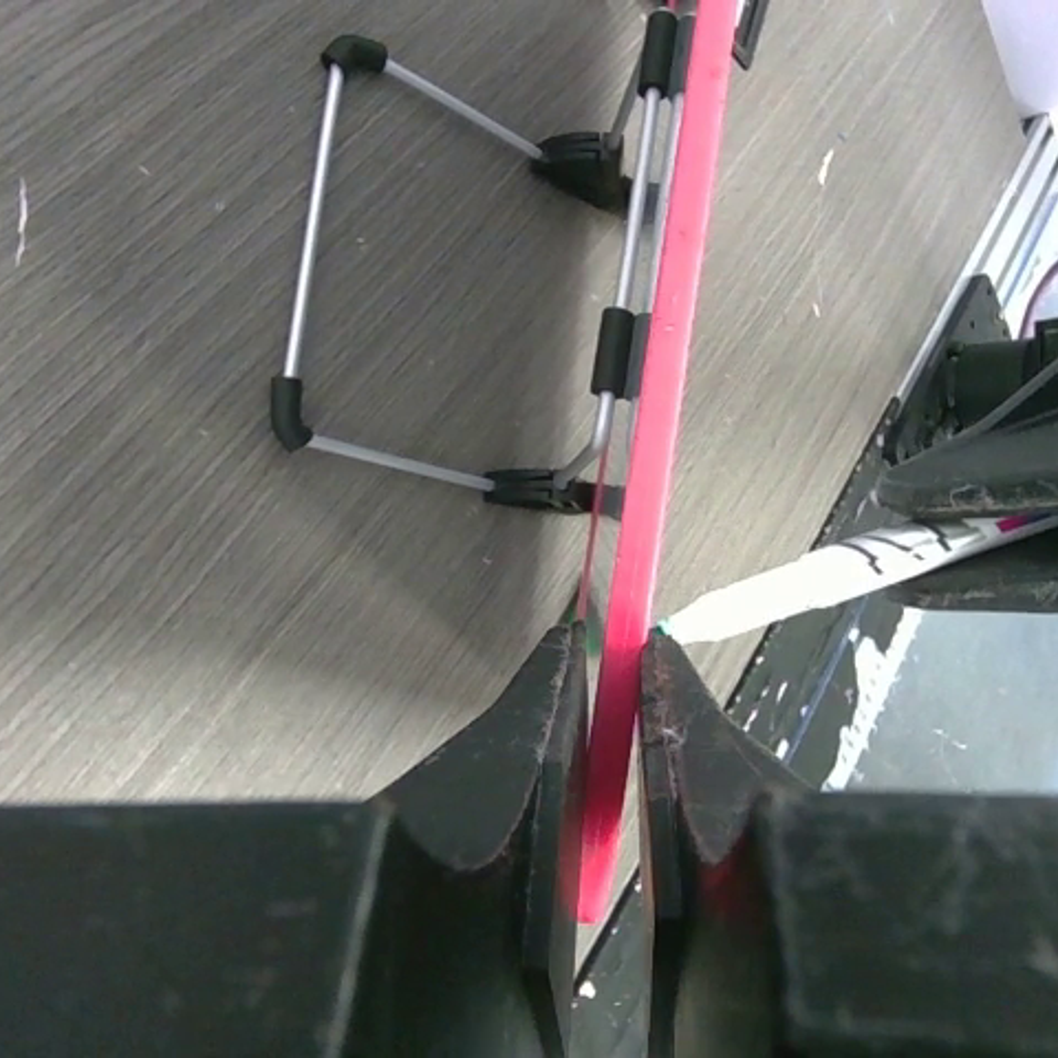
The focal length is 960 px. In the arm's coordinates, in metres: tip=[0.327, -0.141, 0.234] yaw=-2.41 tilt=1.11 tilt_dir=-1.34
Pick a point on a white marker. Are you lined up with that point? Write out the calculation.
White marker: pixel (865, 563)
Going straight down, the gripper lands at: (141, 605)
Offset right in the picture ≈ 0.045 m
Offset up in the picture ≈ 0.014 m
Picture right, in the arm's axes = (cos(yaw), sin(yaw)) = (cos(-2.41), sin(-2.41)) = (-0.744, -0.668)
Picture up, in the arm's axes = (-sin(yaw), cos(yaw)) = (0.668, -0.744)
Move = offset right × picture right + offset up × picture up = 0.045 × (-0.744, -0.668) + 0.014 × (0.668, -0.744) = (-0.024, -0.040) m
New position = tip + move = (0.327, -0.141) + (-0.024, -0.040) = (0.303, -0.181) m
Length of the move = √((-0.024)² + (-0.040)²) = 0.047 m
Lined up (within 0.02 m)? 0.047 ≥ 0.02, so no
